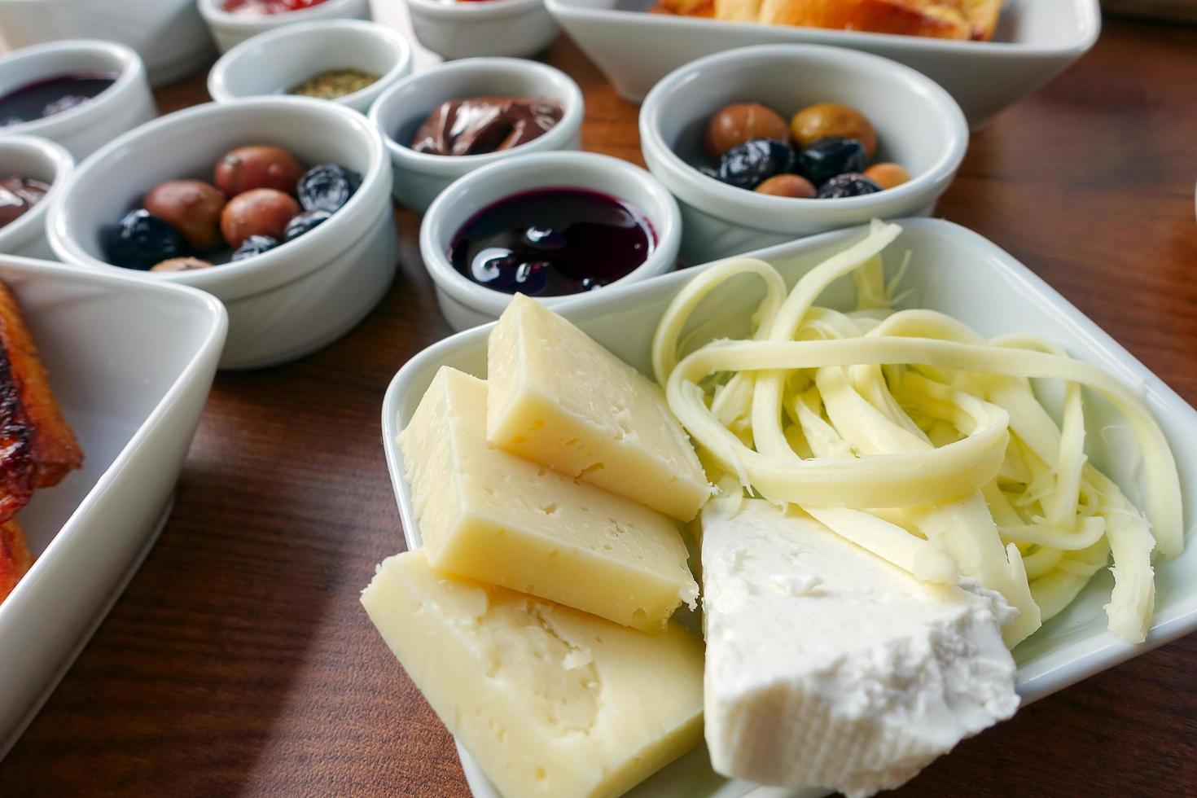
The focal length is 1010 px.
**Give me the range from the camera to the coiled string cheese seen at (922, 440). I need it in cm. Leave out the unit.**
19

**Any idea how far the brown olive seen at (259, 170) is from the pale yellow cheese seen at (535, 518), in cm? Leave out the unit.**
16

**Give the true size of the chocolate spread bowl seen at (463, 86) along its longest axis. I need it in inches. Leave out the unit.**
2

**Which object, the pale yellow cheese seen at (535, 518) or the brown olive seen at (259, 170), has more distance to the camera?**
brown olive

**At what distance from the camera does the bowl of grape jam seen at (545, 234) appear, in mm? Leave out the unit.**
247

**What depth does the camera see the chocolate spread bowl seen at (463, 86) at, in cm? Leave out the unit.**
31

